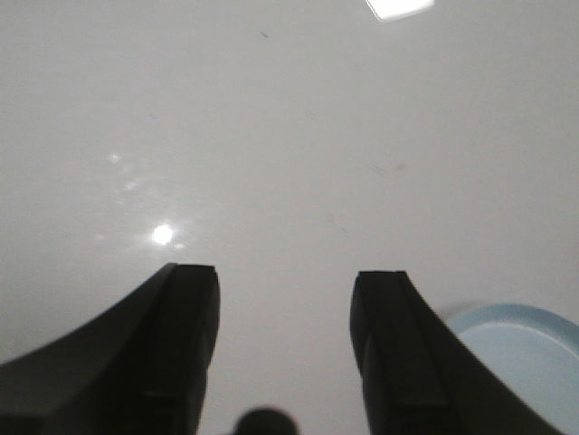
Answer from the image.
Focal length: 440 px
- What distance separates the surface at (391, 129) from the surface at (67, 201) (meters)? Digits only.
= 0.348
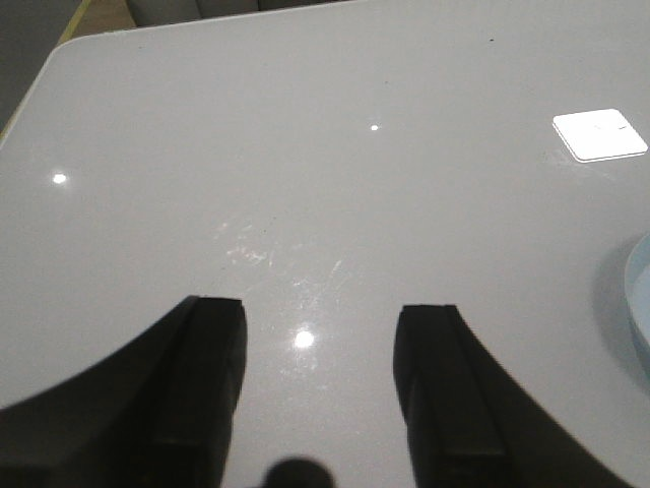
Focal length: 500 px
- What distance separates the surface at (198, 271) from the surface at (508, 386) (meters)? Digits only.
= 0.383
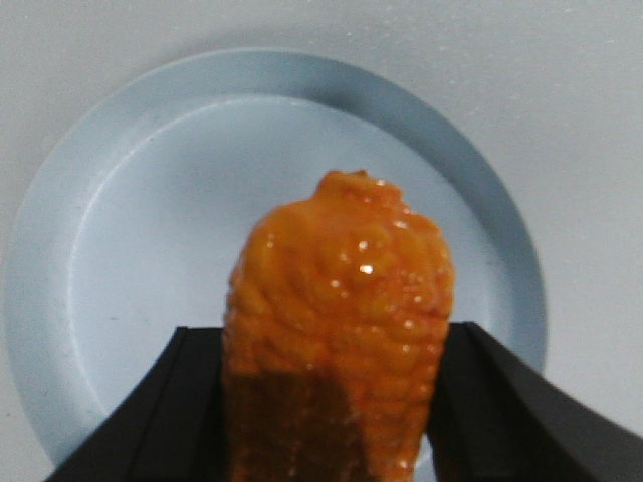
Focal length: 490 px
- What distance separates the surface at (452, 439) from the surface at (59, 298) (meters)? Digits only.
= 0.156
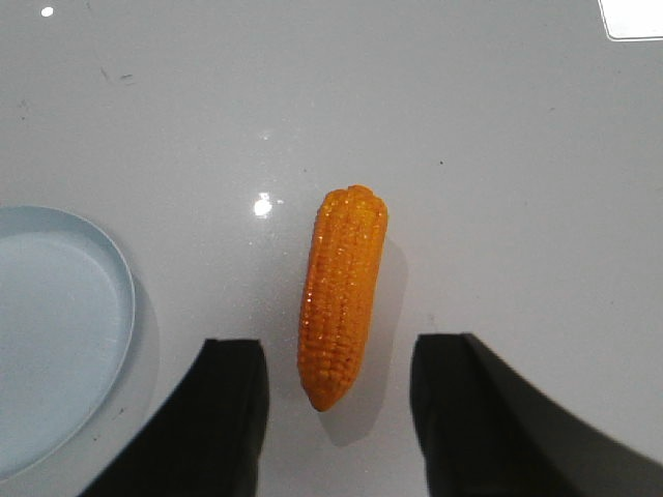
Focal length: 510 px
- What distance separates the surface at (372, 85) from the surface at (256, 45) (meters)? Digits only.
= 0.112
